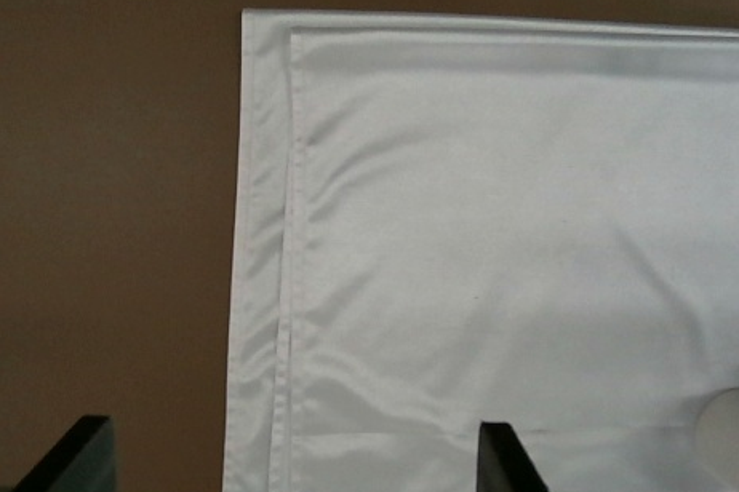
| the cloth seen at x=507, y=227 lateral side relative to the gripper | Right. |
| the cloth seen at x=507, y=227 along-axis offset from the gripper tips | 38.2 centimetres. |
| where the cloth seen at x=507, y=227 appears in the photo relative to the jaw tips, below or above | Above. |
